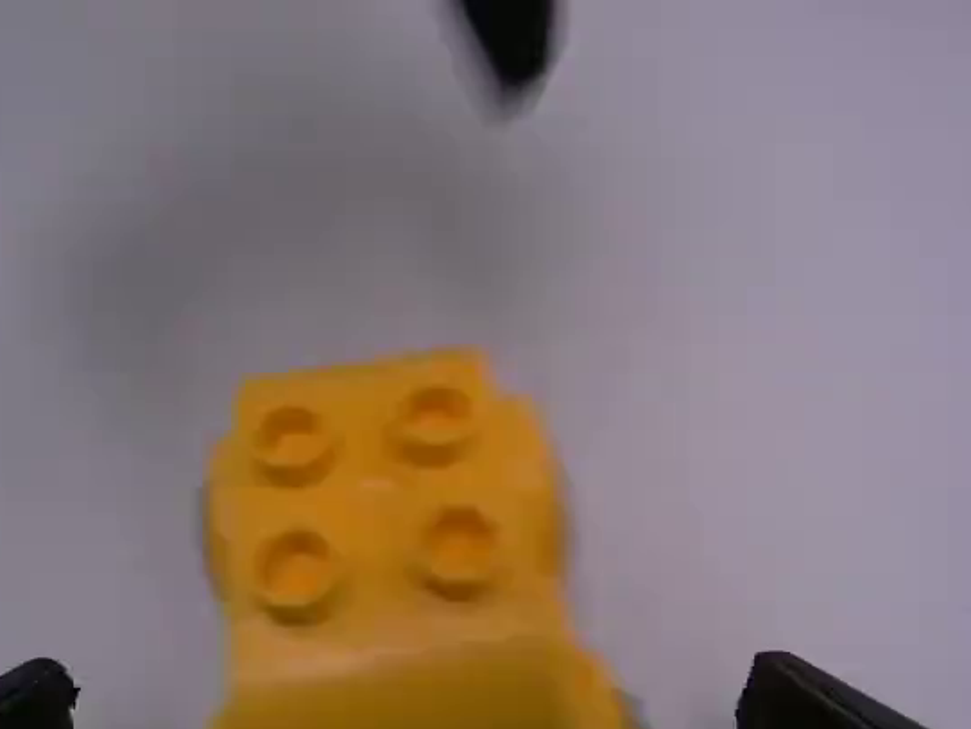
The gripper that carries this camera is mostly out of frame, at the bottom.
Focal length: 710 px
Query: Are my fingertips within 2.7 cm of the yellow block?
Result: Yes
